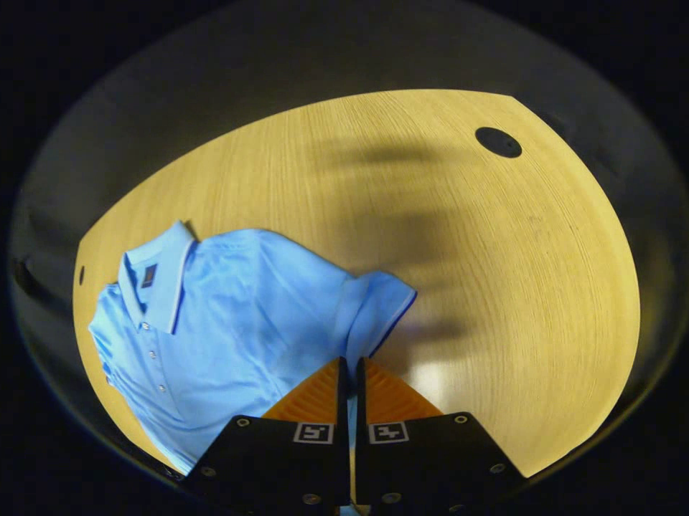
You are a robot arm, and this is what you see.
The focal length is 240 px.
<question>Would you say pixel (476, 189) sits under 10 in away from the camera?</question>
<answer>Yes.</answer>
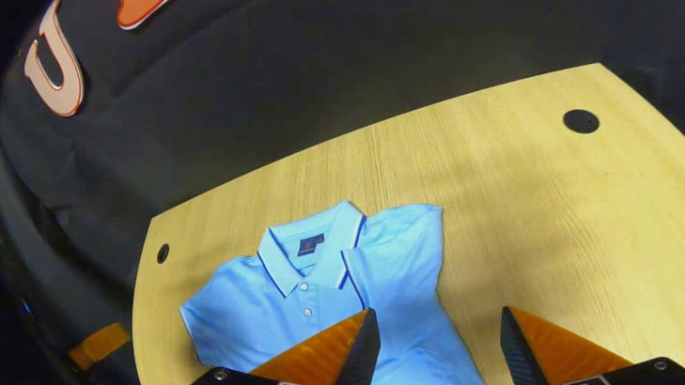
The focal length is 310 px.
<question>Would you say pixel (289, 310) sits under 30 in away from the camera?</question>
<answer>Yes.</answer>
